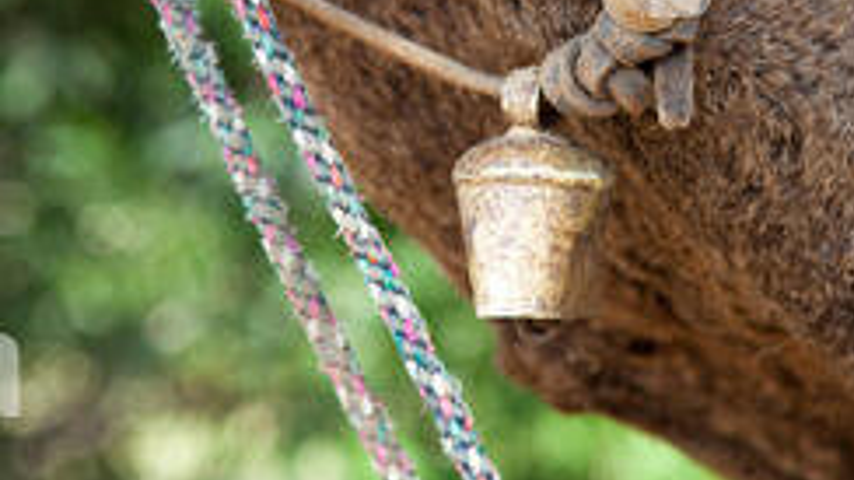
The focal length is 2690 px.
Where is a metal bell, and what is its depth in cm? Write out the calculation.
Pixel: (530, 215)
Endpoints: (523, 71), (537, 317)
Span in pixels = √((537 - 523)² + (317 - 71)²) = 246 px
Actual span ≈ 8.0 cm
Distance = focal length · actual span / span in pixels = 2690 · 8.0 / 246 = 87.5 cm
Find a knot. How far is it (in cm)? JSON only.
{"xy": [649, 29], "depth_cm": 86.2}
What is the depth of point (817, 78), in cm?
92.4
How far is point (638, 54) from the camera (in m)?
0.866
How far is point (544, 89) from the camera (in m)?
0.885
